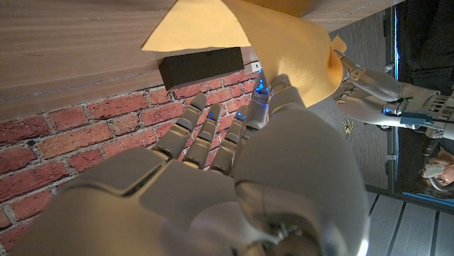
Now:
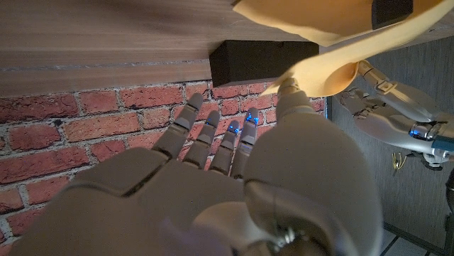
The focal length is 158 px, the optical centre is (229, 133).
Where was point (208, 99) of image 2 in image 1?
[172, 100]
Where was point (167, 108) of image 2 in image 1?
[135, 114]
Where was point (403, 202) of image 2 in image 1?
[356, 159]
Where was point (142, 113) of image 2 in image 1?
[112, 122]
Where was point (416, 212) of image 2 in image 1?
[366, 165]
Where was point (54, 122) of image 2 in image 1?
[28, 143]
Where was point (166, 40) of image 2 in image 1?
[120, 64]
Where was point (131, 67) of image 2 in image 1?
[96, 85]
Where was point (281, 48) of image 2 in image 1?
[210, 56]
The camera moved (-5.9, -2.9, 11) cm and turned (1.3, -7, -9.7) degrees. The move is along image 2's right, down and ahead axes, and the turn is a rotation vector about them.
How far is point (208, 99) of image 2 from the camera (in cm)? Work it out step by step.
Same point in image 1: (172, 100)
Lens distortion: small
Without the rotation = (172, 100) rotated by (-1.3, 7, 9.7) degrees = (199, 98)
Parallax in x = 199 - 208 = -9 px, too small to triangulate
Depth ~ 61.5 cm
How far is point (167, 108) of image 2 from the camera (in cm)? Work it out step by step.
Same point in image 1: (135, 114)
Lens distortion: small
Without the rotation = (135, 114) rotated by (-1.3, 7, 9.7) degrees = (164, 106)
Parallax in x = 164 - 167 = -3 px, too small to triangulate
Depth ~ 55.1 cm
